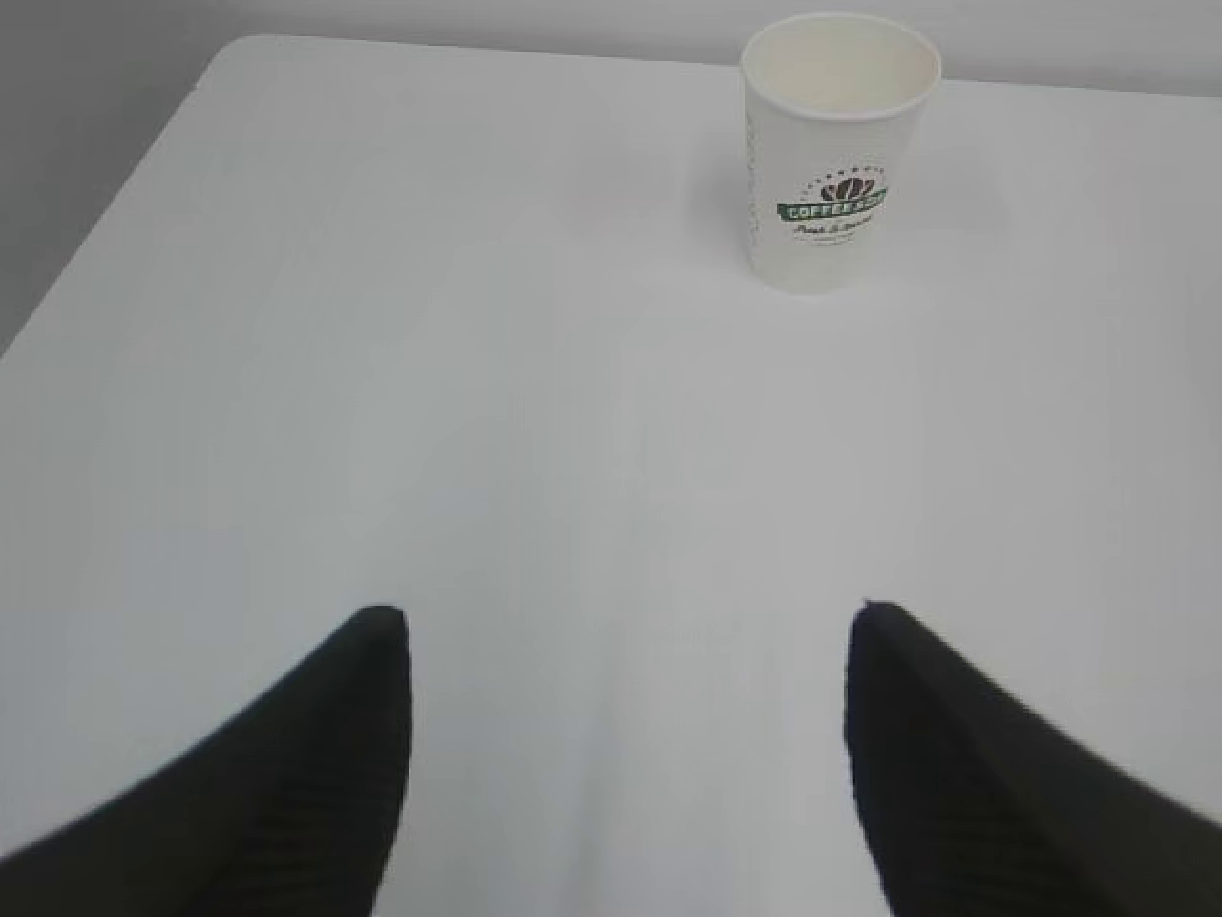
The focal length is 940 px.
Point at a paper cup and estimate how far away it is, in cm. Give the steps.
Location: (842, 85)
Opposite edges: (747, 115), (890, 178)
Apparent size = sqrt((890 - 747)^2 + (178 - 115)^2) = 156 px
Real size: about 7.3 cm
Depth = focal length * real size / apparent size = 940 * 7.3 / 156 = 44.0 cm
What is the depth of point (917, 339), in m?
0.478
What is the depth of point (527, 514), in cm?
41.2
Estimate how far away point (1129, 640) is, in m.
0.375
